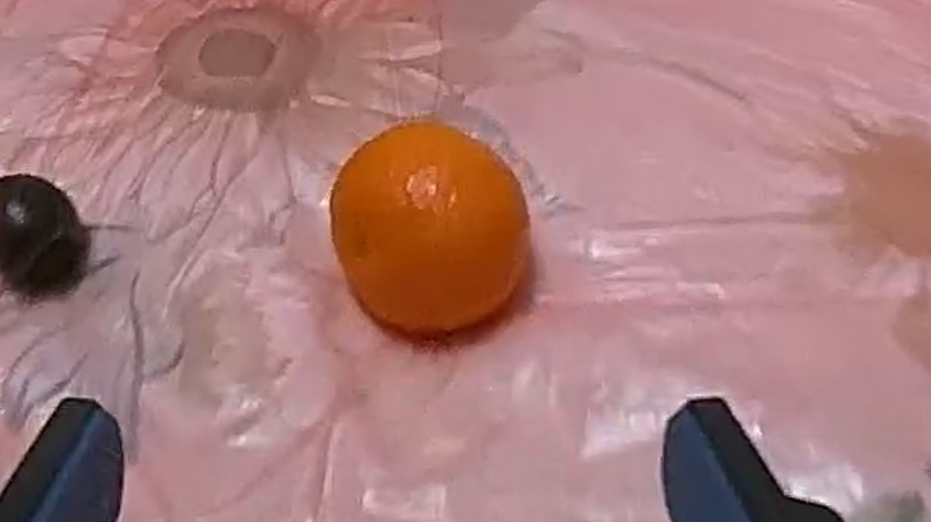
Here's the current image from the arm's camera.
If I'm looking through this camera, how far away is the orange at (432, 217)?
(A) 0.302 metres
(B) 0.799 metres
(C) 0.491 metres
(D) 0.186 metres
(D) 0.186 metres
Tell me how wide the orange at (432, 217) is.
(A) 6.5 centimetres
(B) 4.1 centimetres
(B) 4.1 centimetres
